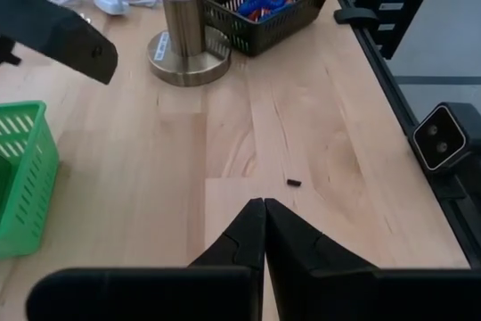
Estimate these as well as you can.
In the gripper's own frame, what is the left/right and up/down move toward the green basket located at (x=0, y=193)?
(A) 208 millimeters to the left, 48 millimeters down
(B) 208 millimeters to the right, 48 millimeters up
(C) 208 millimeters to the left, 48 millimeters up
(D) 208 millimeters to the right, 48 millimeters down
A
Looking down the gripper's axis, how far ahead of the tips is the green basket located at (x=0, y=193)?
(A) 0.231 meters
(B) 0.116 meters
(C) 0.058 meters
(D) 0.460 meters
B
